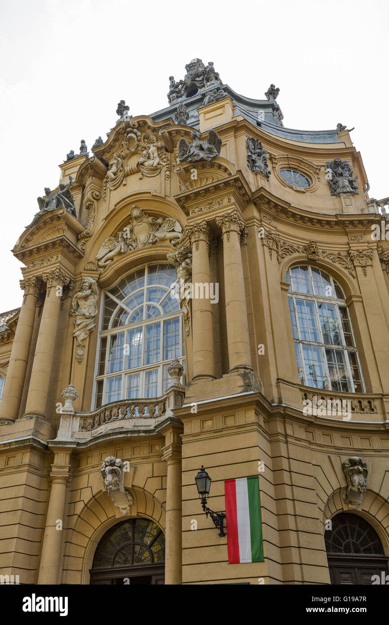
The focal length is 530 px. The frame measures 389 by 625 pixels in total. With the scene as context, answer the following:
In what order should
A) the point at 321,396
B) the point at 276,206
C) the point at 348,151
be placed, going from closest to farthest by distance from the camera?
the point at 321,396
the point at 276,206
the point at 348,151

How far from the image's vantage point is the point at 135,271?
67.8ft

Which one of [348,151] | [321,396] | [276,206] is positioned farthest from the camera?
[348,151]

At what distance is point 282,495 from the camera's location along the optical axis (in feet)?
42.9

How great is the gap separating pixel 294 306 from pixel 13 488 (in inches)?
413

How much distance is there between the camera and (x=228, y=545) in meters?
11.8

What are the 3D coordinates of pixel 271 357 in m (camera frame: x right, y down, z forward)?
(2.22, 1.30, 15.39)

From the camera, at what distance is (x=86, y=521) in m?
15.7

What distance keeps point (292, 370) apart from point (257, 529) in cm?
540

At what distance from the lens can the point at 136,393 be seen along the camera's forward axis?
17.8 metres

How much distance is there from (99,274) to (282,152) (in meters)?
8.87

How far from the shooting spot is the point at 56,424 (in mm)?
17438

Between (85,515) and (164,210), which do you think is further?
(164,210)

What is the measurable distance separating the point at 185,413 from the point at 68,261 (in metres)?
9.45

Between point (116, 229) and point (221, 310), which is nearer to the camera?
point (221, 310)

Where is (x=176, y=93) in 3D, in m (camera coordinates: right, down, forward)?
(-1.03, -12.39, 30.00)

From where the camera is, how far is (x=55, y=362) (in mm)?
19000

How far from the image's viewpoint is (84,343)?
19172 millimetres

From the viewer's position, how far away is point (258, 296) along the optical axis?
648 inches

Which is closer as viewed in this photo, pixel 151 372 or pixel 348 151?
pixel 151 372

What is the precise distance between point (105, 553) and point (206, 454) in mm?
5191

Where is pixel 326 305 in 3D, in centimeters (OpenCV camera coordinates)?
(460, -23, 1848)

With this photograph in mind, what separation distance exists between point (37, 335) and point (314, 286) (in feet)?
33.8
